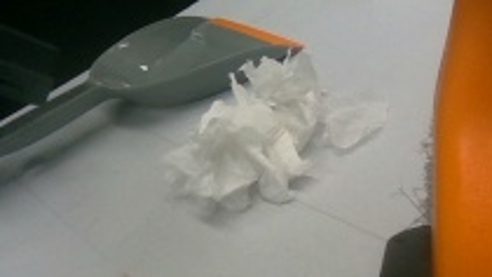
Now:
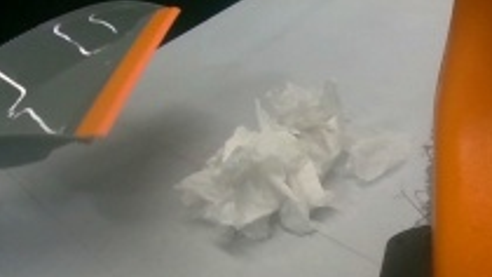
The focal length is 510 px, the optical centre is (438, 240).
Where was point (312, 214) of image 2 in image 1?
[291, 184]
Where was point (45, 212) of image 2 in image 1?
[32, 197]
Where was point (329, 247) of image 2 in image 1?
[307, 214]
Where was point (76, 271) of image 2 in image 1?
[63, 250]
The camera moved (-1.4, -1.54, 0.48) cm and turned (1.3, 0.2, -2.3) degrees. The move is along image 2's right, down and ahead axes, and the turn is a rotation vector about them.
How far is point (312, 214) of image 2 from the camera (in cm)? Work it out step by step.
Same point in image 1: (291, 184)
Lens distortion: small
Without the rotation = (291, 184) rotated by (-1.3, -0.2, 2.3) degrees = (292, 190)
Parallax in y = 190 − 214 = -24 px
Pixels from centre = 190 − 240 = -50 px
Depth = (focal length × move down − pixels from centre × move ahead) ÷ parallax = (510 × (-1.54) − (-50) × 0.48) ÷ (-24) = (-785.4 − (-24)) ÷ (-24) = -761.4 ÷ (-24) = 31.7 cm
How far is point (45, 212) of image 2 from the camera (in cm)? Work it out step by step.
Same point in image 1: (32, 197)
Lens distortion: small
Without the rotation = (32, 197) rotated by (-1.3, -0.2, 2.3) degrees = (32, 192)
Parallax in y = 192 − 212 = -20 px
Pixels from centre = 192 − 240 = -48 px
Depth = (focal length × move down − pixels from centre × move ahead) ÷ parallax = (510 × (-1.54) − (-48) × 0.48) ÷ (-20) = (-785.4 − (-23.04)) ÷ (-20) = -762.36 ÷ (-20) = 38.1 cm
